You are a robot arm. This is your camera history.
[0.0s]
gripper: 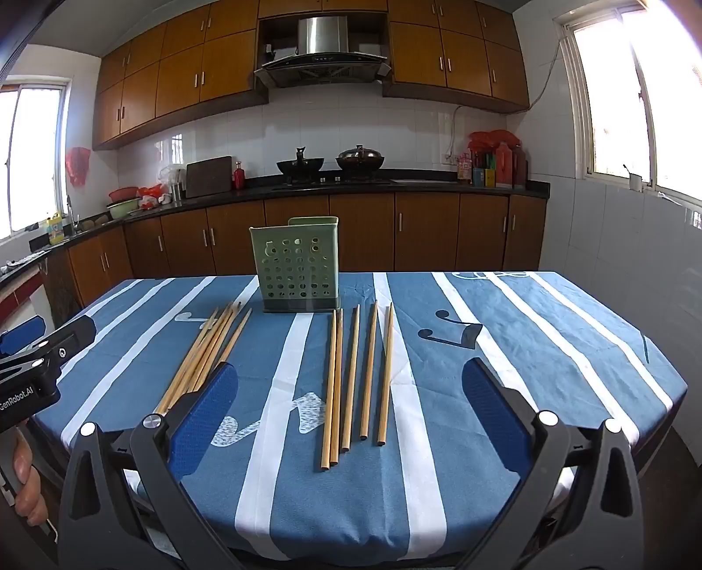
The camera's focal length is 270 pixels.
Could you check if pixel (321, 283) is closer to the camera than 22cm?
no
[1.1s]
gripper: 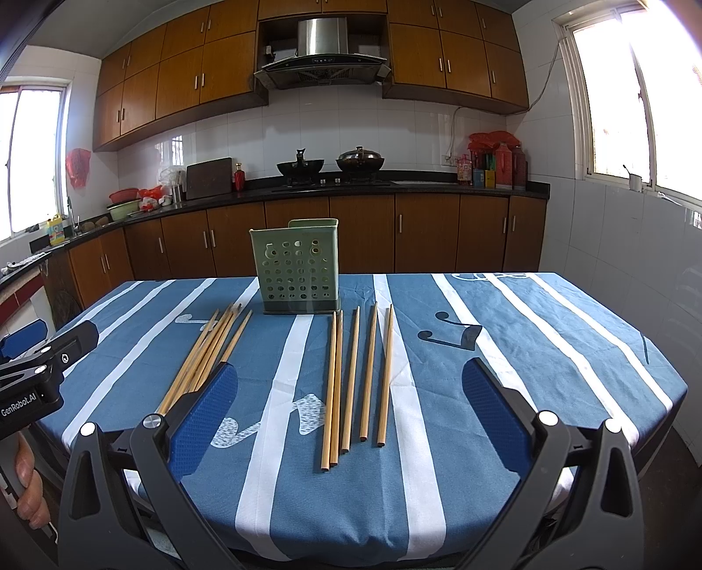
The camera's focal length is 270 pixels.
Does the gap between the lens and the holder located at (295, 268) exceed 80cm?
no
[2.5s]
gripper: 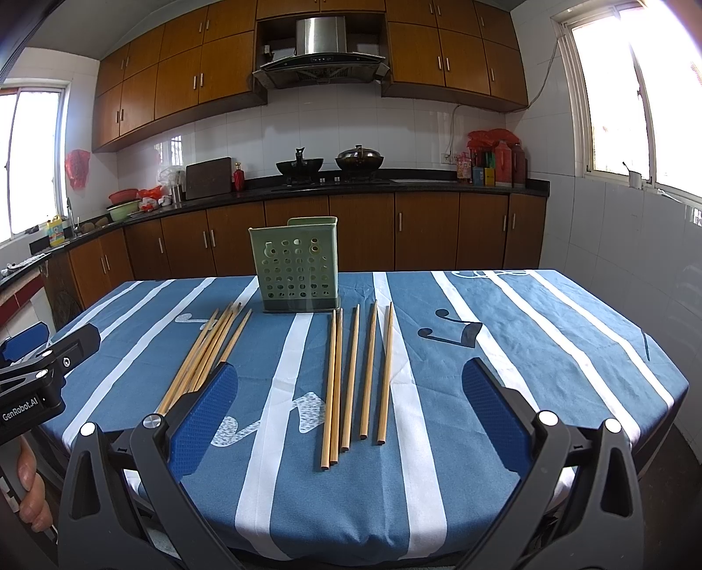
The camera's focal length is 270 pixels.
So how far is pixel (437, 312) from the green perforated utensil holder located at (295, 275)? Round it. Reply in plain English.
A straight line from pixel (437, 312) to the green perforated utensil holder located at (295, 275) would be 24cm long.
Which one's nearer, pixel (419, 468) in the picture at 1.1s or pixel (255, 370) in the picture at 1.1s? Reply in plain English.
Comparing how far pixel (419, 468) in the picture at 1.1s and pixel (255, 370) in the picture at 1.1s are from the camera, the nearer is pixel (419, 468) in the picture at 1.1s.
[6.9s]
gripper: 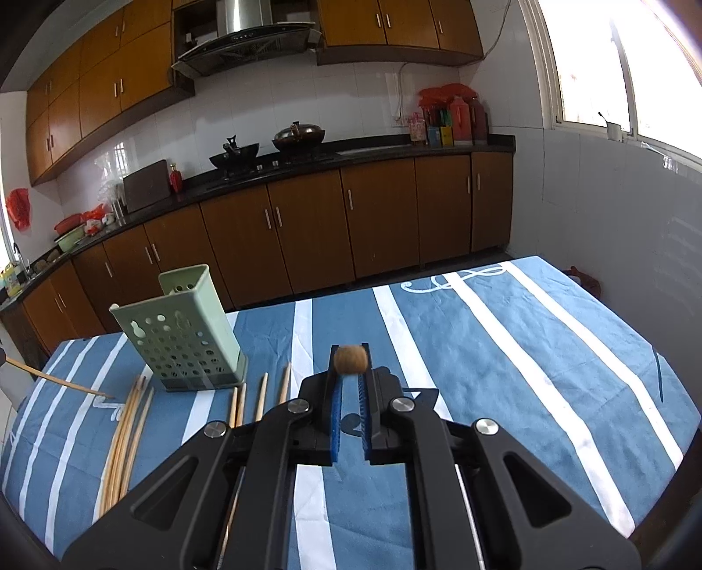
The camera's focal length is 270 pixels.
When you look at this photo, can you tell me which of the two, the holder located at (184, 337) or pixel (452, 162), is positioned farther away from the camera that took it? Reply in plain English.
Checking the holder located at (184, 337) against pixel (452, 162), the farther from the camera turns out to be pixel (452, 162).
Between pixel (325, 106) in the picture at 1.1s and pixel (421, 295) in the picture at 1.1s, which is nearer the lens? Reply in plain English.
The nearer to the camera, of pixel (421, 295) in the picture at 1.1s and pixel (325, 106) in the picture at 1.1s, is pixel (421, 295) in the picture at 1.1s.
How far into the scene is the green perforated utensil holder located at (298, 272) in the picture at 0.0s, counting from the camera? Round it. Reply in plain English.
The distance between the lens and the green perforated utensil holder located at (298, 272) in the picture at 0.0s is 41cm.
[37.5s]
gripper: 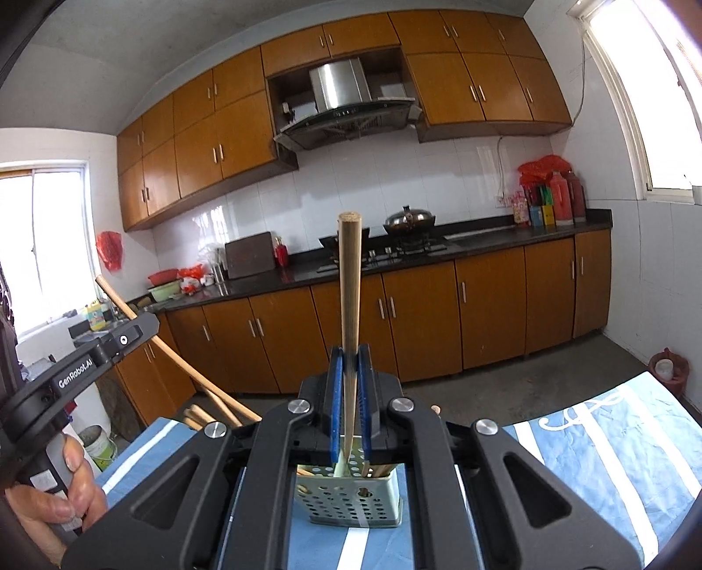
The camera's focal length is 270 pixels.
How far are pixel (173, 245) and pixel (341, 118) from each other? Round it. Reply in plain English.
As the crow flies, pixel (173, 245) to pixel (341, 118) is 188cm.
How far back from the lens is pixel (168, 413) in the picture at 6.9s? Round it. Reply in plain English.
The depth of pixel (168, 413) in the picture at 6.9s is 26cm.
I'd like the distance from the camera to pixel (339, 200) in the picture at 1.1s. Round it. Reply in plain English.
Looking through the camera, pixel (339, 200) in the picture at 1.1s is about 149cm away.
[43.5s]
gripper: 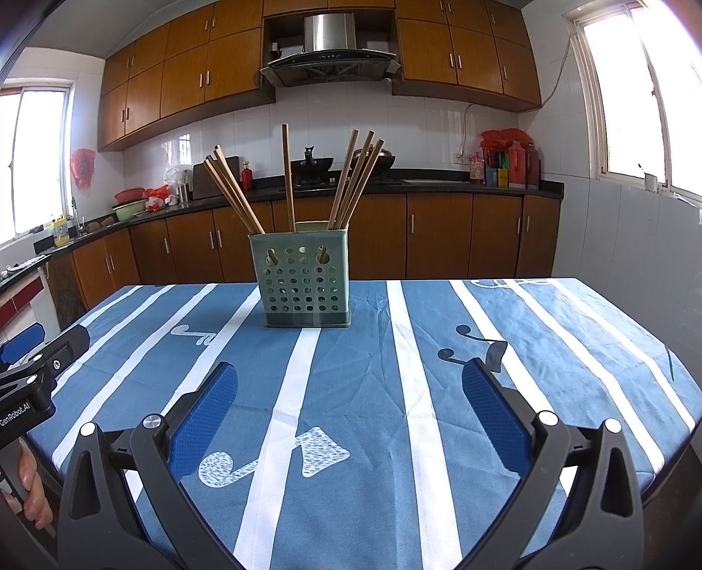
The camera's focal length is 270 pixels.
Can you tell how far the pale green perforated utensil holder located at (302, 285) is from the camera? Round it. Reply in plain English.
Judging by eye, the pale green perforated utensil holder located at (302, 285) is 37cm from the camera.
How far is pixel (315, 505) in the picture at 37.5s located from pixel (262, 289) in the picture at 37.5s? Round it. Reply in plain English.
Pixel (262, 289) in the picture at 37.5s lies at a distance from pixel (315, 505) in the picture at 37.5s of about 131cm.
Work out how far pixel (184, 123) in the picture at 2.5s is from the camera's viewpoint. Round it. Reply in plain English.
Pixel (184, 123) in the picture at 2.5s sits 163cm from the camera.
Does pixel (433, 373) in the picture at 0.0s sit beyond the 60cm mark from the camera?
no
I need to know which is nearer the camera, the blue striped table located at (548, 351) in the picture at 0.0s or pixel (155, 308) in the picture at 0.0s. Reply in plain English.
Looking at the blue striped table located at (548, 351) in the picture at 0.0s and pixel (155, 308) in the picture at 0.0s, the camera sits closer to the blue striped table located at (548, 351) in the picture at 0.0s.
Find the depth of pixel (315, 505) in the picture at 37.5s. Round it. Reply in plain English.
The camera sees pixel (315, 505) in the picture at 37.5s at a depth of 25cm.
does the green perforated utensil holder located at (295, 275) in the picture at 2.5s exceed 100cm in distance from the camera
no
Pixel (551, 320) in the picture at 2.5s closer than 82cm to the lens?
yes
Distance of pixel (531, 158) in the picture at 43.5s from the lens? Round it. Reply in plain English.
Relative to the camera, pixel (531, 158) in the picture at 43.5s sits at a depth of 151cm.
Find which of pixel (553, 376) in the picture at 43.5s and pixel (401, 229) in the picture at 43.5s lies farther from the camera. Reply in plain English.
Depth comparison of pixel (553, 376) in the picture at 43.5s and pixel (401, 229) in the picture at 43.5s: the farther is pixel (401, 229) in the picture at 43.5s.
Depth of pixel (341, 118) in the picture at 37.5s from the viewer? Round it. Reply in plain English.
The camera is separated from pixel (341, 118) in the picture at 37.5s by 132cm.
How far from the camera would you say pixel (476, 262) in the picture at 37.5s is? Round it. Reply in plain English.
Pixel (476, 262) in the picture at 37.5s sits 128cm from the camera.
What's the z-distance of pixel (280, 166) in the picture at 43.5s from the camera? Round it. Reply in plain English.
Along the camera's viewing axis, pixel (280, 166) in the picture at 43.5s is 187cm out.
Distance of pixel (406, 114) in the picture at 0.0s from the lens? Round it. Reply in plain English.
From the lens, pixel (406, 114) in the picture at 0.0s is about 179cm away.
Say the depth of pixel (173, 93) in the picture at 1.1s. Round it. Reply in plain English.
Judging by eye, pixel (173, 93) in the picture at 1.1s is 126cm from the camera.
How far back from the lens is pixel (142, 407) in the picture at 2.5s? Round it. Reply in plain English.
The depth at pixel (142, 407) in the picture at 2.5s is 22cm.
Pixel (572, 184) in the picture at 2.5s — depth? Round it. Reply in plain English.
Pixel (572, 184) in the picture at 2.5s appears at a camera distance of 123cm.
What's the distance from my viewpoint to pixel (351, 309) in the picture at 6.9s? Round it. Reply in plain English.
The range from the camera to pixel (351, 309) in the picture at 6.9s is 42cm.
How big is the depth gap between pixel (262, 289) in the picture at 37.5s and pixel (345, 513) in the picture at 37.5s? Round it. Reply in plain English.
With pixel (345, 513) in the picture at 37.5s set to zero depth, pixel (262, 289) in the picture at 37.5s sits at 121cm.
